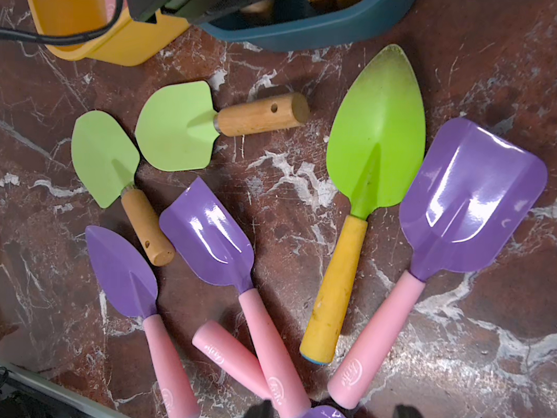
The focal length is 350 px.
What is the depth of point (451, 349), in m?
0.253
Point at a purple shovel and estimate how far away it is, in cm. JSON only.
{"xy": [207, 236], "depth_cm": 31.4}
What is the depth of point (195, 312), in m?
0.345
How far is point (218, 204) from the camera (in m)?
0.296
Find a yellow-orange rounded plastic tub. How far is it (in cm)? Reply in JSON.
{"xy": [64, 0], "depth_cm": 32.6}
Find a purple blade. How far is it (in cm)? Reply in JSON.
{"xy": [479, 182], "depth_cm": 22.3}
